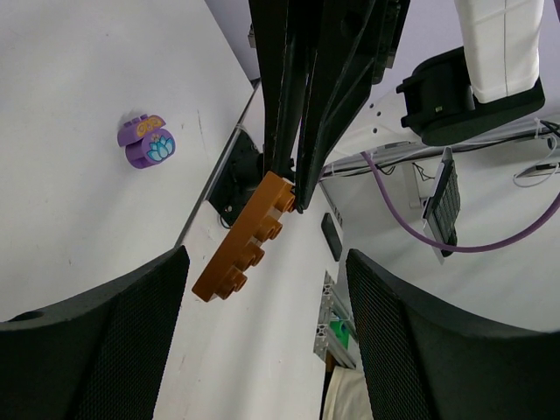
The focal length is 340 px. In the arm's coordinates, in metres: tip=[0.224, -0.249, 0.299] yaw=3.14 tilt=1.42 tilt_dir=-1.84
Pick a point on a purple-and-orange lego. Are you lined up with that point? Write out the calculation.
Purple-and-orange lego: at (149, 144)
Spot straight below the gripper: (265, 252)
Offset right in the picture ≈ 0.112 m (as if seen from straight overhead; perspective puts the point's pixel left of the landing spot)
Offset up in the picture ≈ 0.199 m
Picture right, in the arm's axes = (cos(yaw), sin(yaw)) = (cos(3.14), sin(3.14)) = (-1.000, 0.002)
Picture up, in the arm's axes = (-sin(yaw), cos(yaw)) = (-0.002, -1.000)
Move = offset right × picture right + offset up × picture up = 0.112 × (-1.000, 0.002) + 0.199 × (-0.002, -1.000) = (-0.112, -0.199) m
Goal = tip + move = (0.224, -0.249) + (-0.112, -0.199) = (0.112, -0.448) m
Distance to move = √((-0.112)² + (-0.199)²) = 0.228 m
Lined up (within 0.02 m)? 0.228 ≥ 0.02, so no
